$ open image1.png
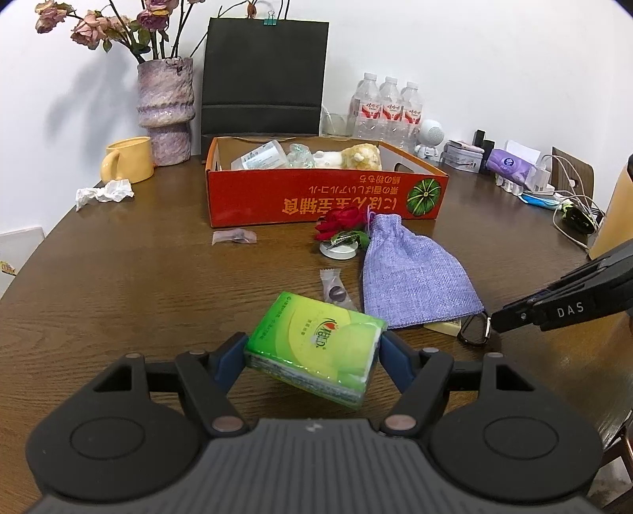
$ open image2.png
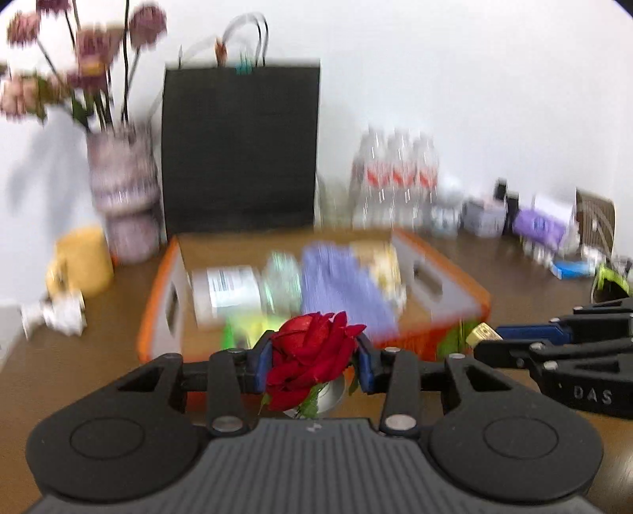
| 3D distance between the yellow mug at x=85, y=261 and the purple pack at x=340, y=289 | 37.4 cm. |
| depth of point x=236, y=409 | 6.5 cm. |
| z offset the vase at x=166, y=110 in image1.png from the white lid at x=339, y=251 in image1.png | 18.4 cm. |
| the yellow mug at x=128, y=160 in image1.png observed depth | 44.2 cm. |
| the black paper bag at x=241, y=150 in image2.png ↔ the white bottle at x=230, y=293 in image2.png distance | 24.0 cm. |
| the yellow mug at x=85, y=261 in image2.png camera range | 34.3 cm. |
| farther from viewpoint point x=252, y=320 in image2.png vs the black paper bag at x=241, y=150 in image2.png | The black paper bag at x=241, y=150 in image2.png. |
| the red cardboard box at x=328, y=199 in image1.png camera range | 35.7 cm. |
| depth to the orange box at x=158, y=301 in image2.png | 25.3 cm. |
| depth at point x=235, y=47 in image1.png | 46.3 cm. |
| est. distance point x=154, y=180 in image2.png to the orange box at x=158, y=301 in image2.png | 29.5 cm. |
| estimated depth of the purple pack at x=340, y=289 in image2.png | 32.4 cm. |
